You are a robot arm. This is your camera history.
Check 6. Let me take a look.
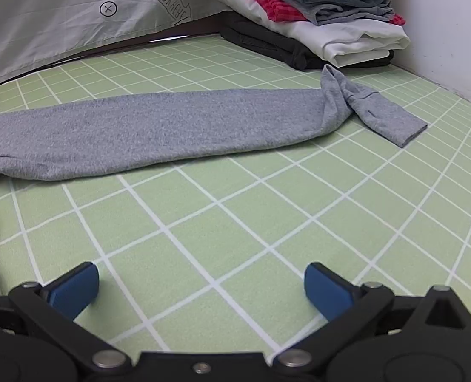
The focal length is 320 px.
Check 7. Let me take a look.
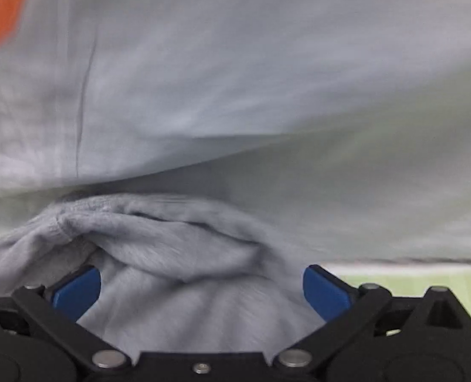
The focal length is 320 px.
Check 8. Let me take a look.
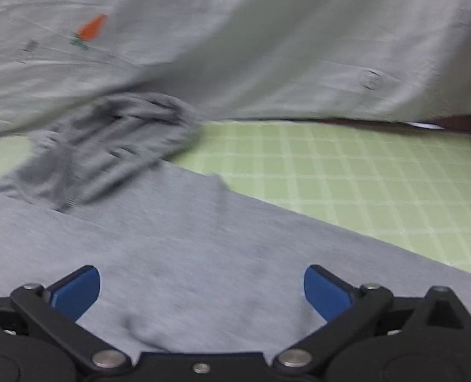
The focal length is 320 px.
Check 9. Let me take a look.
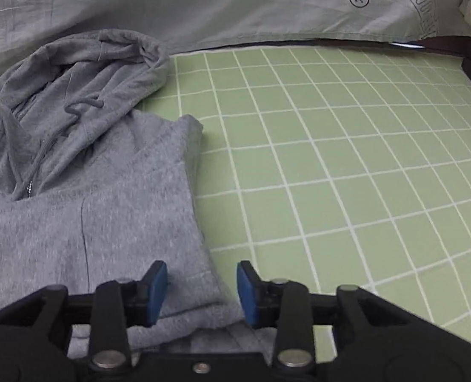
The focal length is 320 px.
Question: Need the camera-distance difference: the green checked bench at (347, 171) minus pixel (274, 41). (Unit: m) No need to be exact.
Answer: -0.15 m

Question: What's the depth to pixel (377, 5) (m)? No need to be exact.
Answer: 0.34 m

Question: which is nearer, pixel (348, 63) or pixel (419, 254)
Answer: Pixel (419, 254)

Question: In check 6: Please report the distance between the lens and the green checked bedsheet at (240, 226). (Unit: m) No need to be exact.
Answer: 0.18 m

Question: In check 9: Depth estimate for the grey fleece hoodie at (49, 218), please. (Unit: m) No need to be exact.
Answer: 0.21 m

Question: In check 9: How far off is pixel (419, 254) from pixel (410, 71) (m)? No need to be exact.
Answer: 0.30 m

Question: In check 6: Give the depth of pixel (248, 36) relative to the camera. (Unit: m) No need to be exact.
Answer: 0.52 m

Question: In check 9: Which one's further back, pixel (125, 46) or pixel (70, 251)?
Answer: Pixel (125, 46)

